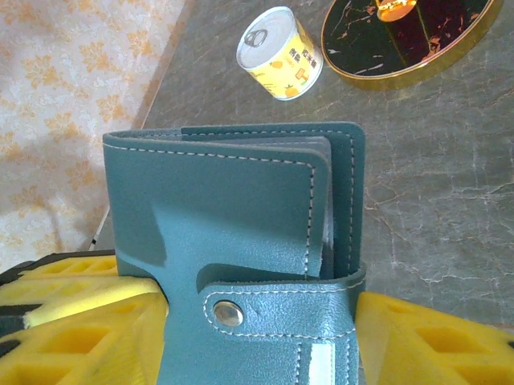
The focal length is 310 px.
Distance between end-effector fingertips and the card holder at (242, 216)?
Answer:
Close to 29 mm.
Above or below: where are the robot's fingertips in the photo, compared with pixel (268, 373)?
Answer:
In the photo, the robot's fingertips are above pixel (268, 373).
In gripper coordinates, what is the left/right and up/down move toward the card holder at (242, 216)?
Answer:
Move the gripper 5 mm to the left and 28 mm up.
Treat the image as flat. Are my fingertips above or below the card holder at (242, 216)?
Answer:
The fingertips appear below the card holder at (242, 216) in the image.
